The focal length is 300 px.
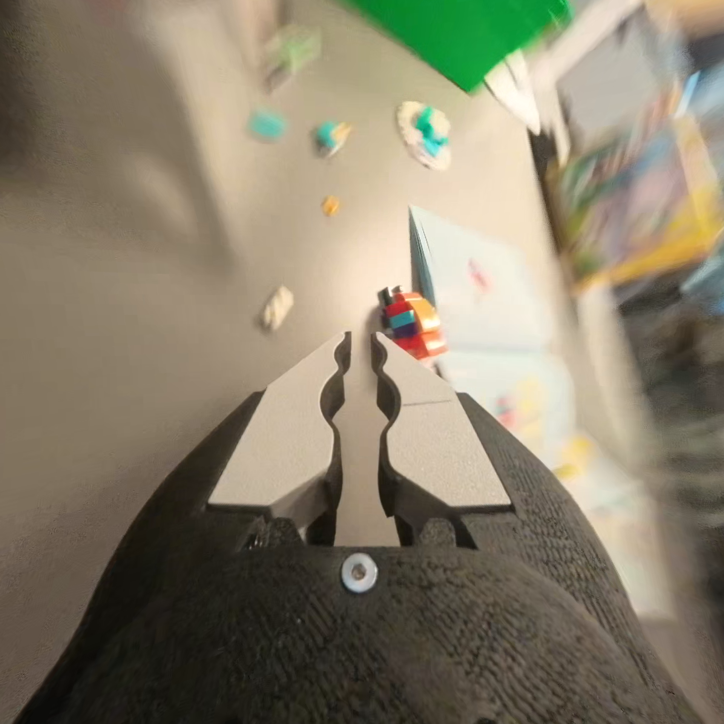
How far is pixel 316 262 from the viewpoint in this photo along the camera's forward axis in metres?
0.192

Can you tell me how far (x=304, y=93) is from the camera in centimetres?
21.4

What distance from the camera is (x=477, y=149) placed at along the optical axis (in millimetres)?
349

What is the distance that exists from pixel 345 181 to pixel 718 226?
409mm

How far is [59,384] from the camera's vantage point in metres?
0.115

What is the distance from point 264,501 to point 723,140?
4789mm

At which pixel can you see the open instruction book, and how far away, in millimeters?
[482,298], 266 millimeters

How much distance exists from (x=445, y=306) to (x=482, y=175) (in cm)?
21.3

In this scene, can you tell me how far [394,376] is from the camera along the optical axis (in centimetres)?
10.3

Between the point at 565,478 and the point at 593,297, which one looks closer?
the point at 565,478

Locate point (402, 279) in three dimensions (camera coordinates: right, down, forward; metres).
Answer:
(0.031, -0.063, 0.234)

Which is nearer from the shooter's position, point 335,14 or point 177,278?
point 177,278

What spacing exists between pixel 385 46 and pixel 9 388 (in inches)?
14.92

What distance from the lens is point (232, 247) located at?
0.163m

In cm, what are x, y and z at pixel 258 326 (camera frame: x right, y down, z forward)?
(-5.5, -1.9, 16.3)

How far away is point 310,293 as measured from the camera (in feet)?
0.609

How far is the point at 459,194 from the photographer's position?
30.7 cm

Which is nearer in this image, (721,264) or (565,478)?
(565,478)
